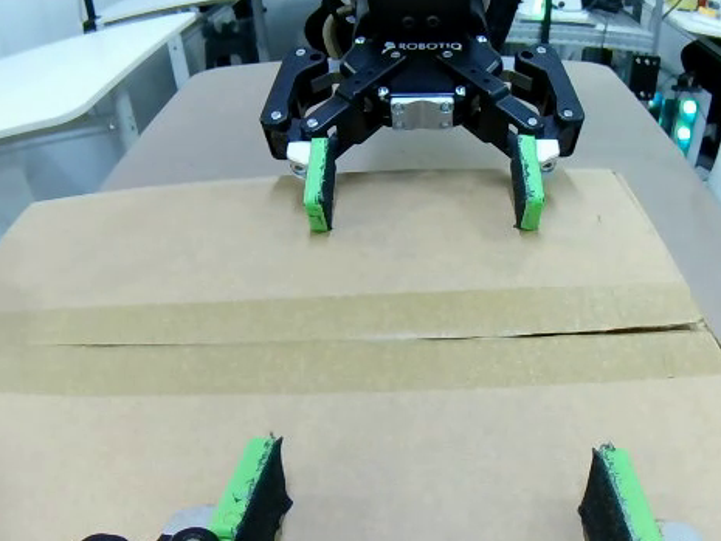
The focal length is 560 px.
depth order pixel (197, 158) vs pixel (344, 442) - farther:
Pixel (197, 158)
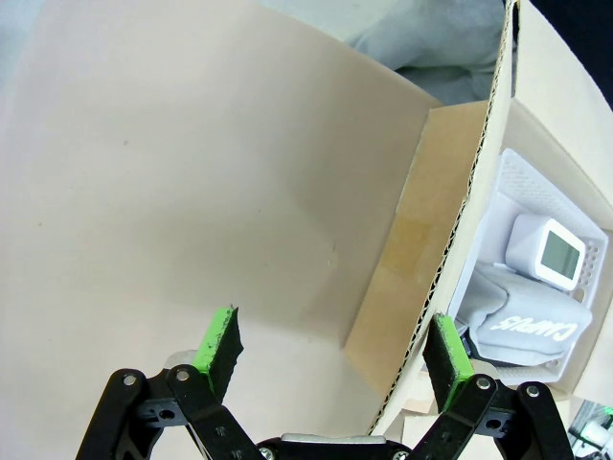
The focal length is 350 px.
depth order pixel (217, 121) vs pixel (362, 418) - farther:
Pixel (362, 418)
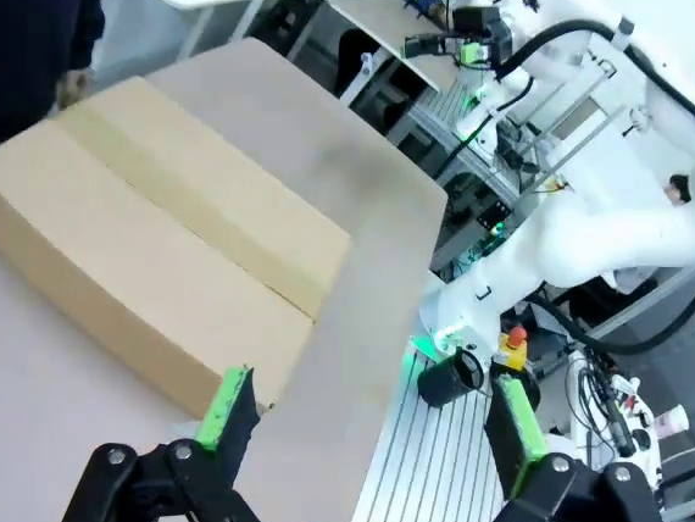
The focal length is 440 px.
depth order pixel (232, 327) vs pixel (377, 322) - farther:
Pixel (377, 322)
